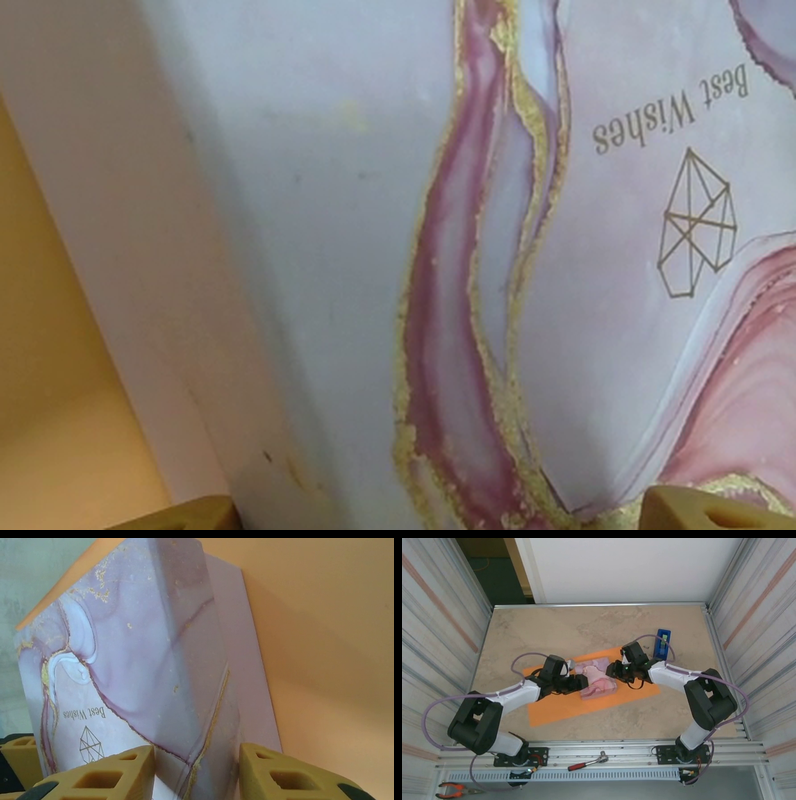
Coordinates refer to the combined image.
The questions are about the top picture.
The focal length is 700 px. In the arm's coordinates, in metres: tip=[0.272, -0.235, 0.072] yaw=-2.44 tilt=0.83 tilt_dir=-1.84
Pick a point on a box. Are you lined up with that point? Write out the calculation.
Box: pixel (586, 111)
Going straight down, the gripper lands at: (440, 520)
Offset right in the image: about 0.008 m
Offset up in the image: about 0.053 m
Image right, in the arm's axes = (cos(yaw), sin(yaw)) = (cos(-2.44), sin(-2.44)) = (-0.764, -0.645)
Image up, in the arm's axes = (-sin(yaw), cos(yaw)) = (0.645, -0.764)
Move = offset right * image right + offset up * image up = 0.008 * (-0.764, -0.645) + 0.053 * (0.645, -0.764) = (0.028, -0.046) m
Target = tip + move = (0.272, -0.235) + (0.028, -0.046) = (0.300, -0.281) m
Distance to move = sqrt(0.028^2 + (-0.046)^2) = 0.054 m
Lined up (within 0.02 m)? 0.054 >= 0.02, so no
